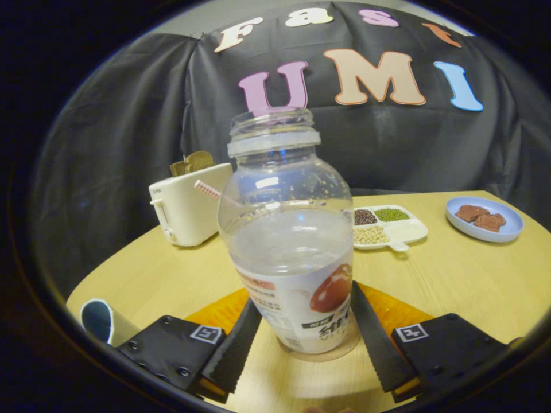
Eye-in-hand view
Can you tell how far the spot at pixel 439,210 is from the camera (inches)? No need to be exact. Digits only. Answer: 11
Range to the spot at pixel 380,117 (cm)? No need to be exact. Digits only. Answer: 48
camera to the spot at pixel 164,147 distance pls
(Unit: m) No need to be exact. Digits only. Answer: 0.72
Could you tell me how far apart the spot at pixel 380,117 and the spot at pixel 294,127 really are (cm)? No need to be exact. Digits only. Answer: 60
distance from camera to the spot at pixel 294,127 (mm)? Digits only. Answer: 72
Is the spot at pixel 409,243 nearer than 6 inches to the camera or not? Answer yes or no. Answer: No
